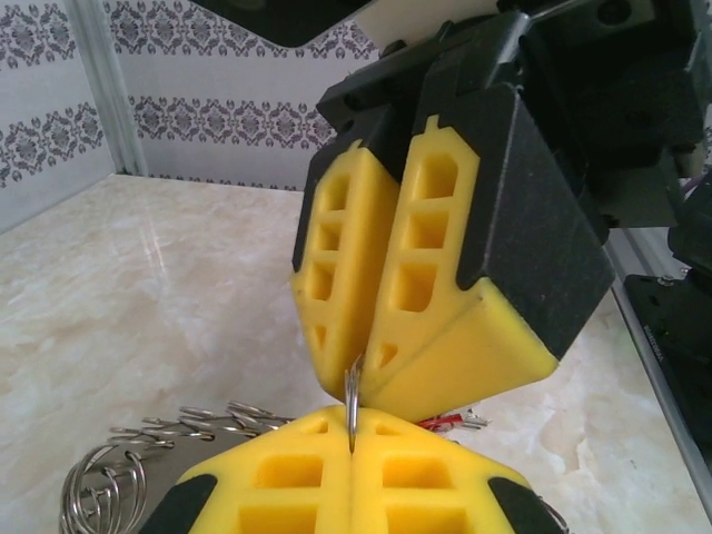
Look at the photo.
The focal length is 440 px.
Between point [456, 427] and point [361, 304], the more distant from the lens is point [456, 427].
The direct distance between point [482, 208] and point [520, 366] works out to 3.3 cm.
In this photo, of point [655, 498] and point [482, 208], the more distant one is point [655, 498].
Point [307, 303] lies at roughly 11.3 cm from the camera.
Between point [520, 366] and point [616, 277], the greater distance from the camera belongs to point [616, 277].
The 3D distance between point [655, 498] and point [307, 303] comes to 27.3 cm.
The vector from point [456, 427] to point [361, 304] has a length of 22.9 cm.
